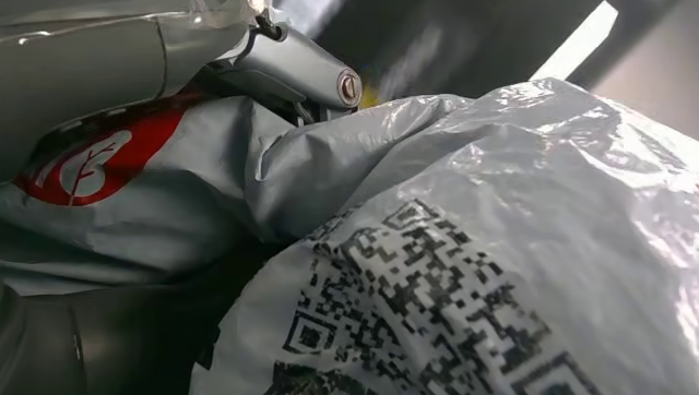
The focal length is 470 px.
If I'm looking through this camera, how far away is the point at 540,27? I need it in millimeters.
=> Approx. 341 mm
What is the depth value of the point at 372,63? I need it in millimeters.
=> Approx. 359 mm
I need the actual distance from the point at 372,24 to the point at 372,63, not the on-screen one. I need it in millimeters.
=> Approx. 29 mm
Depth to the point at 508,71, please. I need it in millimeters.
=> Approx. 349 mm
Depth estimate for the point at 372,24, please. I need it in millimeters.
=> Approx. 354 mm
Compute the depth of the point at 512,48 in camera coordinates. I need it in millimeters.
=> Approx. 346 mm
